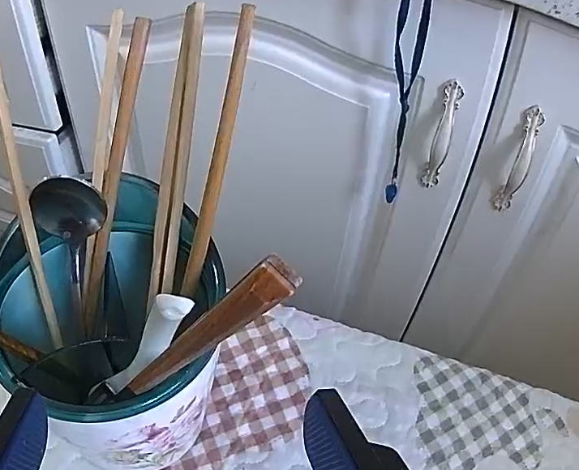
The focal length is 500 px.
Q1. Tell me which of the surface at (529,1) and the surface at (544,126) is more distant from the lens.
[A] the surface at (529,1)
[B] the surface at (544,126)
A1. B

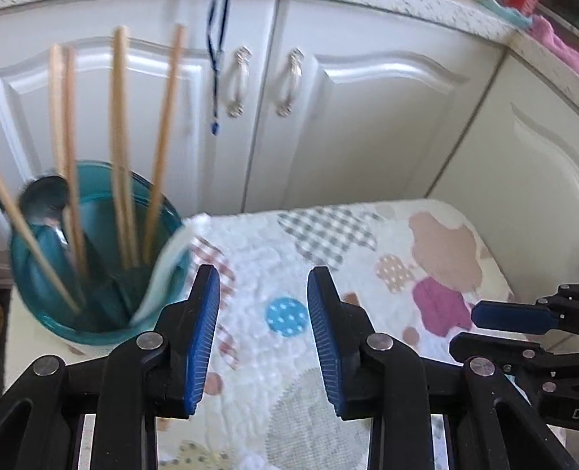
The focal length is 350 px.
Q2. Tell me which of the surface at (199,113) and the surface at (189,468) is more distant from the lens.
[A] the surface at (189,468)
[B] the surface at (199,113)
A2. B

